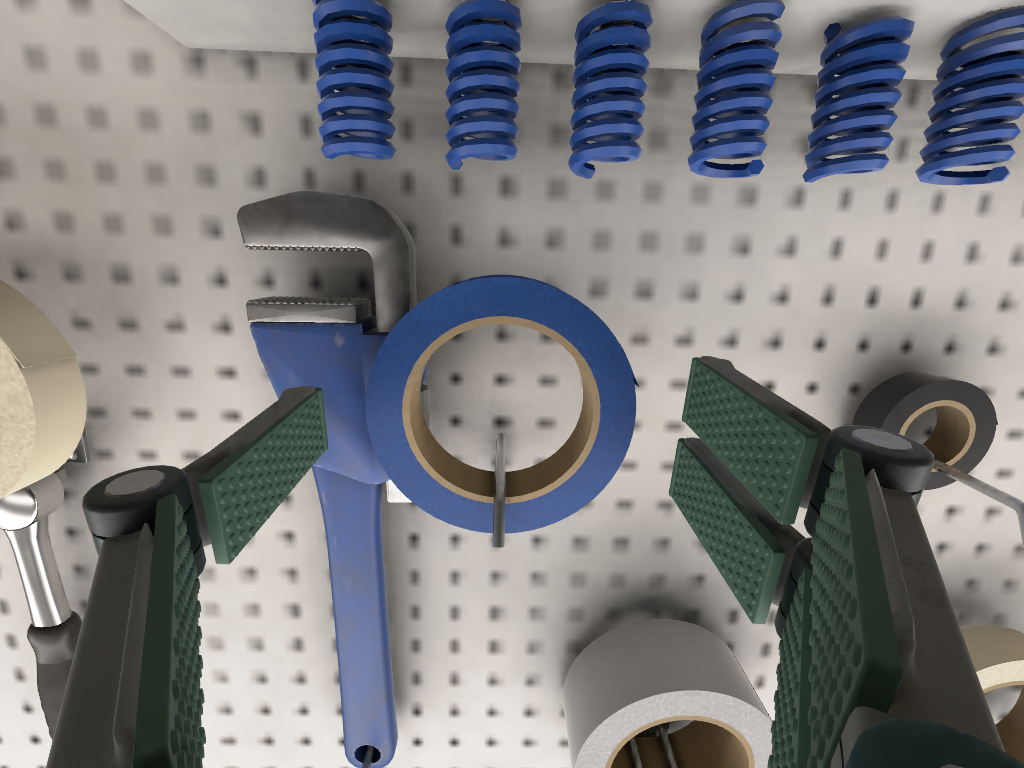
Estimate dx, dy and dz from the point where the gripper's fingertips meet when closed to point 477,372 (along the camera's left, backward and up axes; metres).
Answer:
(0.016, -0.085, 0.025)

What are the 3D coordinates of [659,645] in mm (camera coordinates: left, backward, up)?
(-84, -263, -149)

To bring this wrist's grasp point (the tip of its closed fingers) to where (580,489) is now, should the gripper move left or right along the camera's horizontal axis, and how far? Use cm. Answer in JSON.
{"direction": "right", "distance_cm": 3.3}

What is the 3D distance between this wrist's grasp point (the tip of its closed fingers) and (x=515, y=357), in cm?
9.0

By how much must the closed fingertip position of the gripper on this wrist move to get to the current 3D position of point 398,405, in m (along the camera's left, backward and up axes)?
(0.044, -0.015, 0.010)

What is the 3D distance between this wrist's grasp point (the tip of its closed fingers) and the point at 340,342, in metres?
0.091

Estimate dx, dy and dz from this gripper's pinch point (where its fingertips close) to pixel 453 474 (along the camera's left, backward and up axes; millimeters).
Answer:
(23, -33, -22)

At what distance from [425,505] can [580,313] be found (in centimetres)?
10.6

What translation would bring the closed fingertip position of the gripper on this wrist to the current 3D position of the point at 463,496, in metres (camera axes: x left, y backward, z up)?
(0.018, -0.027, -0.030)

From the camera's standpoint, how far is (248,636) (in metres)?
0.294

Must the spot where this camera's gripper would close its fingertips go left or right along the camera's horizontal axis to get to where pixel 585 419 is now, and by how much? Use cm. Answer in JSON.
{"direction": "right", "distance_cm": 3.6}

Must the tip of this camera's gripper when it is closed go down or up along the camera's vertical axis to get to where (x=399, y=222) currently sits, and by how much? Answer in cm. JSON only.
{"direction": "up", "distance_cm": 9.2}

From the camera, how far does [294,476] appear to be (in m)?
0.158

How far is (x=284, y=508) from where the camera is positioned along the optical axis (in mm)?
276

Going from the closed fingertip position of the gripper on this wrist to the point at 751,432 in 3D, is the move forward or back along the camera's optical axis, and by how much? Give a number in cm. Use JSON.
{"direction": "back", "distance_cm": 4.0}

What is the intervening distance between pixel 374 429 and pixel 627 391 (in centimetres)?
10.6

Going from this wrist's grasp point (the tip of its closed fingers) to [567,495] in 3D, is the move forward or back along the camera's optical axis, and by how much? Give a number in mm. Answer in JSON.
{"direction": "forward", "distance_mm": 27}

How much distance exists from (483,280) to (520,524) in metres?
0.107

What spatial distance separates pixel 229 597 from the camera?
0.945 feet

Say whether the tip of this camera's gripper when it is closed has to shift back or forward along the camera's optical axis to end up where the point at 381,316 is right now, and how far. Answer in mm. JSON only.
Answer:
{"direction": "forward", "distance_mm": 39}
